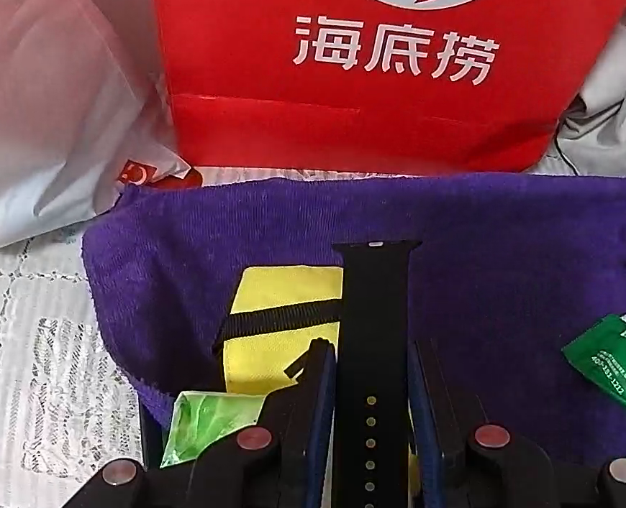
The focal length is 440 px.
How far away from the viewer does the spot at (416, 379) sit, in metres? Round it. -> 0.10
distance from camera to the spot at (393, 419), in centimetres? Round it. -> 11
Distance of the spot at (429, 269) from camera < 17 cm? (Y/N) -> N
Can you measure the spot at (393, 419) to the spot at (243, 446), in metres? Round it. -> 0.05
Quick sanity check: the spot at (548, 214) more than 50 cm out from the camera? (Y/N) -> N
